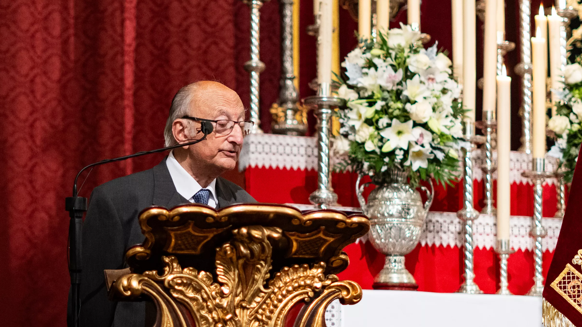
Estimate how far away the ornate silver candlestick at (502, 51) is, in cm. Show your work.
Edges: (500, 32), (500, 74)
Real size ≈ 17.9 cm
Size in the image = 74 - 32 = 42 px
Focal length ≈ 1580 px
Depth = focal length · real size / size in the image = 1580 · 17.9 / 42 = 673.4 cm
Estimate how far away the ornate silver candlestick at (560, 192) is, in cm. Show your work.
Edges: (560, 166), (559, 218)
Real size ≈ 21.4 cm
Size in the image = √((560 - 559)² + (218 - 166)²) = 52 px
Depth = focal length · real size / size in the image = 1580 · 21.4 / 52 = 650.2 cm
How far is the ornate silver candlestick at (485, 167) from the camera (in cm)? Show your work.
Edges: (484, 111), (483, 214)
Real size ≈ 39.6 cm
Size in the image = √((484 - 483)² + (214 - 111)²) = 103 px
Depth = focal length · real size / size in the image = 1580 · 39.6 / 103 = 607.5 cm
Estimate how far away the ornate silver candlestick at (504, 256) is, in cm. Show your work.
Edges: (504, 239), (504, 294)
Real size ≈ 20.3 cm
Size in the image = 294 - 239 = 55 px
Depth = focal length · real size / size in the image = 1580 · 20.3 / 55 = 583.2 cm
